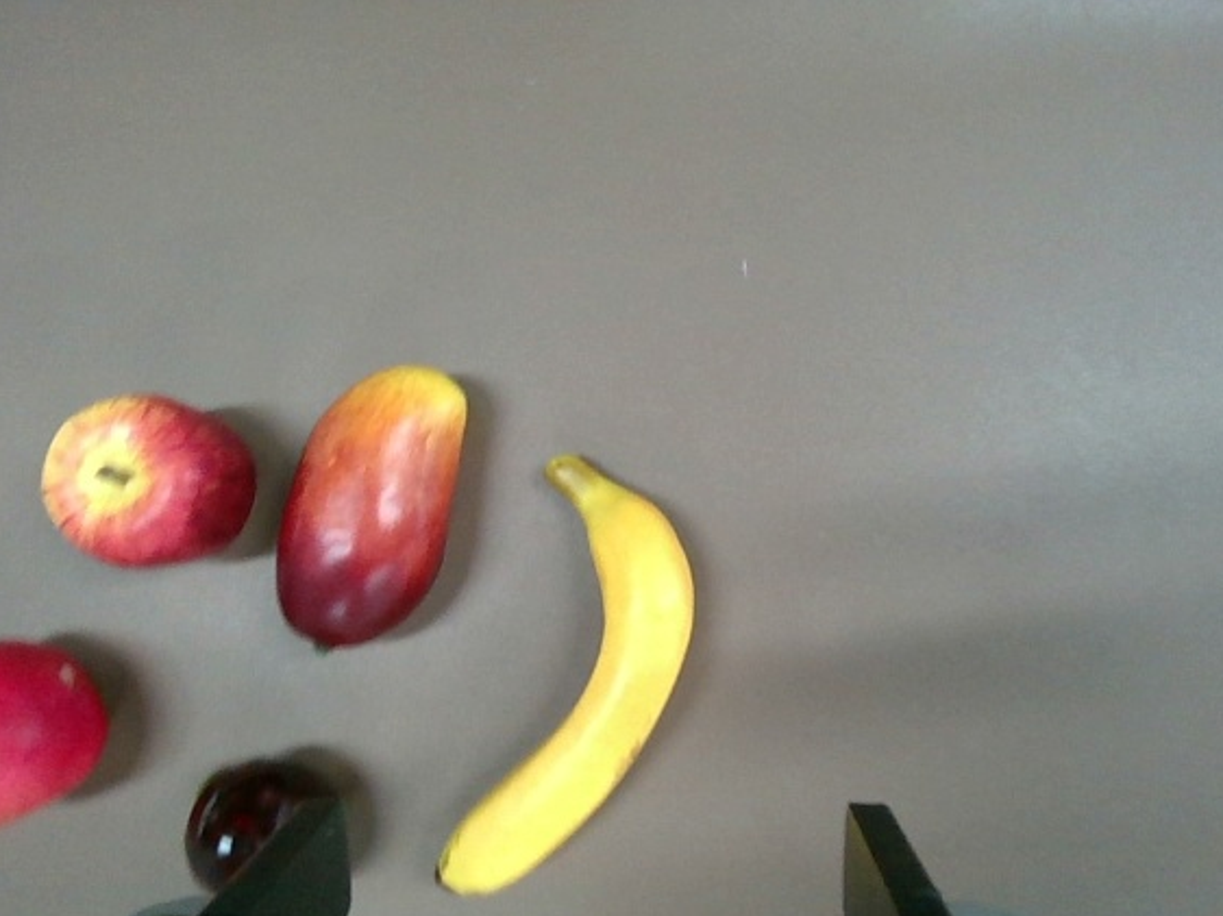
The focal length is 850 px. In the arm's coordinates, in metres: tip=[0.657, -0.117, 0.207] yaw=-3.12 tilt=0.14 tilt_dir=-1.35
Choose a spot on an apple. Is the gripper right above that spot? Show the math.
Apple: pixel (146, 475)
Spot straight below the gripper: (636, 704)
Error right in the picture: about -0.184 m
Error up in the picture: about 0.093 m
Picture right, in the arm's axes = (cos(yaw), sin(yaw)) = (cos(-3.12), sin(-3.12)) = (-1.000, -0.022)
Picture up, in the arm's axes = (-sin(yaw), cos(yaw)) = (0.022, -1.000)
Move = error right * picture right + error up * picture up = -0.184 * (-1.000, -0.022) + 0.093 * (0.022, -1.000) = (0.186, -0.089) m
New position = tip + move = (0.657, -0.117) + (0.186, -0.089) = (0.843, -0.206) m
Distance to move = sqrt(0.186^2 + (-0.089)^2) = 0.206 m
Lined up (within 0.02 m)? 0.206 >= 0.02, so no
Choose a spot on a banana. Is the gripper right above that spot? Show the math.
Banana: pixel (599, 675)
Spot straight below the gripper: (636, 704)
Error right in the picture: about -0.015 m
Error up in the picture: about 0.011 m
Picture right, in the arm's axes = (cos(yaw), sin(yaw)) = (cos(-3.12), sin(-3.12)) = (-1.000, -0.022)
Picture up, in the arm's axes = (-sin(yaw), cos(yaw)) = (0.022, -1.000)
Move = error right * picture right + error up * picture up = -0.015 * (-1.000, -0.022) + 0.011 * (0.022, -1.000) = (0.015, -0.011) m
New position = tip + move = (0.657, -0.117) + (0.015, -0.011) = (0.672, -0.128) m
Distance to move = sqrt(0.015^2 + (-0.011)^2) = 0.019 m
Lined up (within 0.02 m)? 0.019 < 0.02, so yes
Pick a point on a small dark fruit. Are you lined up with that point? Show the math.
Small dark fruit: pixel (242, 817)
Spot straight below the gripper: (636, 704)
Error right in the picture: about -0.156 m
Error up in the picture: about -0.041 m
Picture right, in the arm's axes = (cos(yaw), sin(yaw)) = (cos(-3.12), sin(-3.12)) = (-1.000, -0.022)
Picture up, in the arm's axes = (-sin(yaw), cos(yaw)) = (0.022, -1.000)
Move = error right * picture right + error up * picture up = -0.156 * (-1.000, -0.022) + (-0.041) * (0.022, -1.000) = (0.155, 0.044) m
New position = tip + move = (0.657, -0.117) + (0.155, 0.044) = (0.812, -0.073) m
Distance to move = sqrt(0.155^2 + 0.044^2) = 0.161 m
Lined up (within 0.02 m)? 0.161 >= 0.02, so no
